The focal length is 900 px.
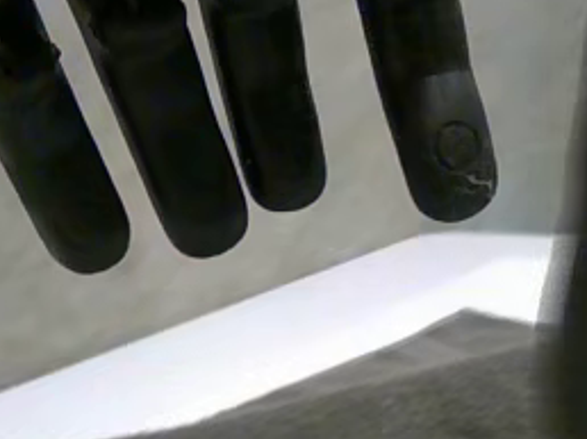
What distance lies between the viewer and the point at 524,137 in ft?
4.126

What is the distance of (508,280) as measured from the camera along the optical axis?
2.627ft

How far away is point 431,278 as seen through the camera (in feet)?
2.776

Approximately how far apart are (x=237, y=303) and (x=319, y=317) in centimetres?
11.8

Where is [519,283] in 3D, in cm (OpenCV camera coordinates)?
(20.3, 5.7, 78.6)

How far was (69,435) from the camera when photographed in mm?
581

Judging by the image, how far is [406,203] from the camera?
1069 millimetres

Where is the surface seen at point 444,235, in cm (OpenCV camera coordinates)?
(18.2, 2.0, 106.5)

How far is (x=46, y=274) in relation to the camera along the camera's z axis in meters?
0.725

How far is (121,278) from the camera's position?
777mm

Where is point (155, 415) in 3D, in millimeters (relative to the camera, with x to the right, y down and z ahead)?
(-90, 130, 591)

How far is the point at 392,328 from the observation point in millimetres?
702

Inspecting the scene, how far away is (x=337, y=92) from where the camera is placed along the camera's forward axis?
3.200ft

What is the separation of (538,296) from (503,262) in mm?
143

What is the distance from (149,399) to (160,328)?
0.181 meters
